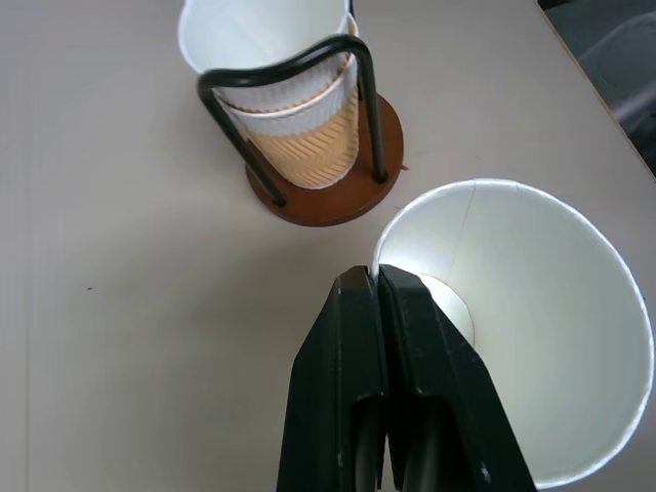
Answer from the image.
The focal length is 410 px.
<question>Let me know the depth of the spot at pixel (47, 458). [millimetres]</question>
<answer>251 mm.</answer>
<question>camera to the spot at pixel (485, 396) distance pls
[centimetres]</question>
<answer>5.9 cm.</answer>
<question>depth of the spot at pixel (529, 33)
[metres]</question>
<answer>0.269 m.</answer>
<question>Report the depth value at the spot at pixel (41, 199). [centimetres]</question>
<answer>30.1 cm.</answer>
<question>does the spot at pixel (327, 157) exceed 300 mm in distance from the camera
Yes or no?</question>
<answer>No.</answer>
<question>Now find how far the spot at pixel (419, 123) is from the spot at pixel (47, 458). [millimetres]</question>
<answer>321 mm.</answer>
